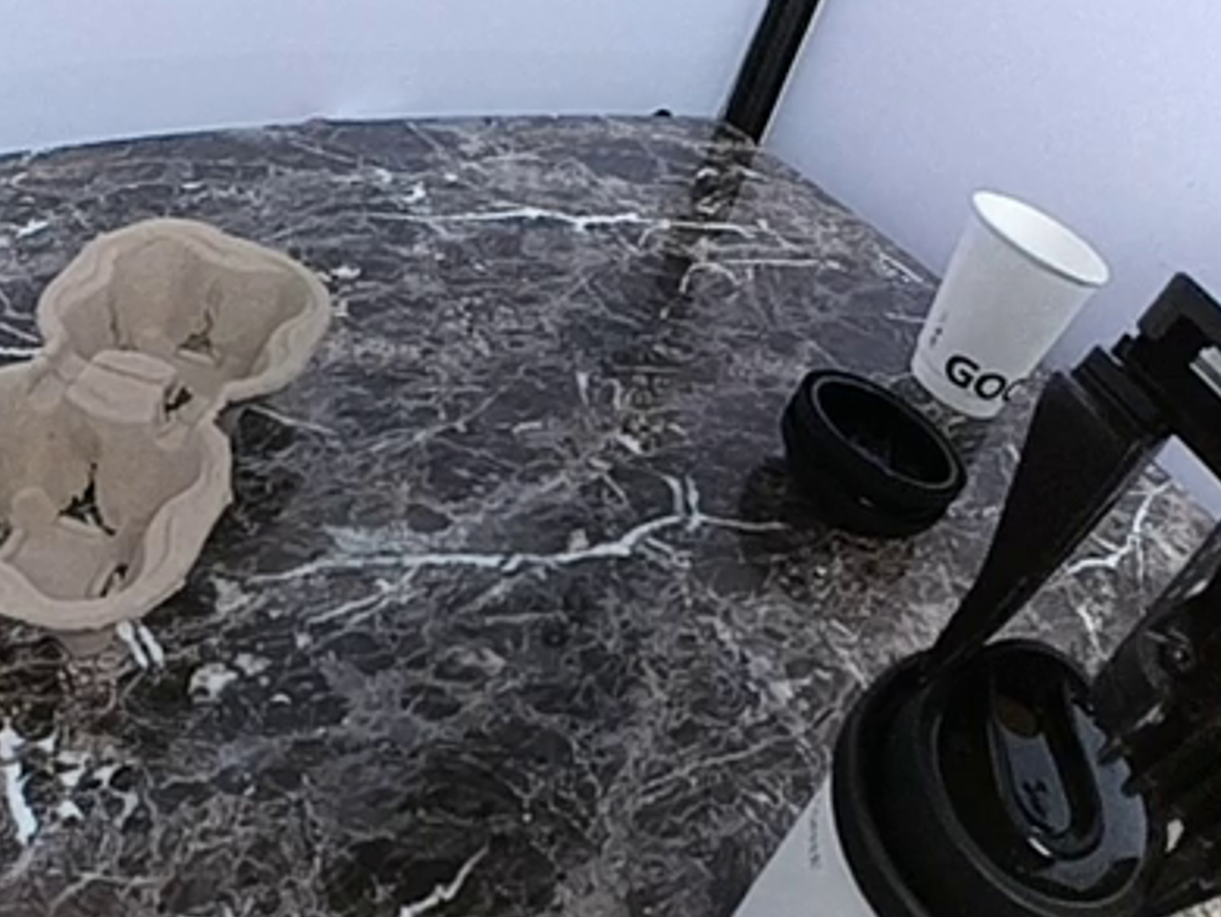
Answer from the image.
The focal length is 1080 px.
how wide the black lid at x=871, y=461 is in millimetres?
around 84mm

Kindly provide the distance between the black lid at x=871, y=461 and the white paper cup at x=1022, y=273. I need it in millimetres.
around 175mm

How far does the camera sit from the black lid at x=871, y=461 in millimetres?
around 439mm

